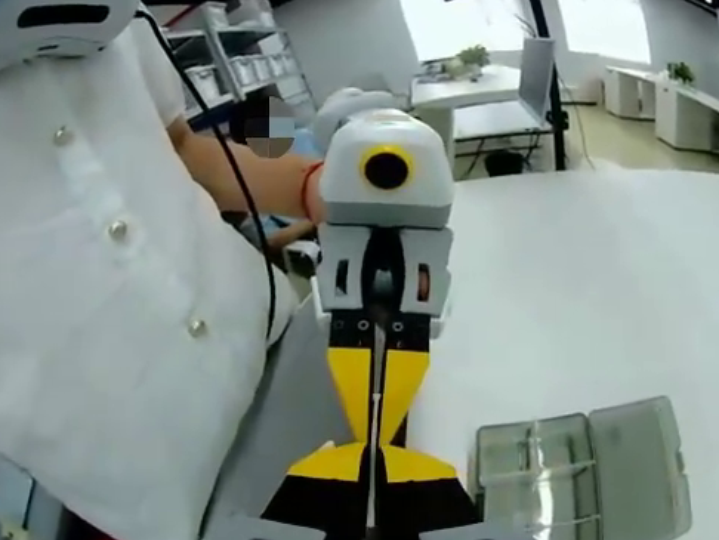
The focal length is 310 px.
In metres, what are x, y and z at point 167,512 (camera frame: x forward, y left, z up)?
(0.130, 0.131, -0.154)

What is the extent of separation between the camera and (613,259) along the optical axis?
40.0cm

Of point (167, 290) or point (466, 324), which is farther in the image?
point (466, 324)

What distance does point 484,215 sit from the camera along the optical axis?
603 mm

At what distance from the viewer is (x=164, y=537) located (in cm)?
12.2

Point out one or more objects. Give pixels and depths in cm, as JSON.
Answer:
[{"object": "box", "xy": [579, 475], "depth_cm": 20.3}]

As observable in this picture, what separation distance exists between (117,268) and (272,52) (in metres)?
3.13

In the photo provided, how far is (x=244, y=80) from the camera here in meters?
1.86

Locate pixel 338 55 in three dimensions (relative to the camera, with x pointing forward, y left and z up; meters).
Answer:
(3.284, 0.294, 2.729)

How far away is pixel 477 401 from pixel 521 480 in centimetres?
11.0

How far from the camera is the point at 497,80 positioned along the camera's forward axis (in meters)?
2.00

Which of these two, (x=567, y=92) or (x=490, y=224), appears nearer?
(x=490, y=224)

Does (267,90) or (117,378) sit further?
(267,90)

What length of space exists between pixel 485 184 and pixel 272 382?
0.66m

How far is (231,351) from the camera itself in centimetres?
20.9

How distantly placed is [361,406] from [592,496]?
0.25m

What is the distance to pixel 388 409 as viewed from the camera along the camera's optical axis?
13.7 centimetres

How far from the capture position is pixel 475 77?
7.470ft
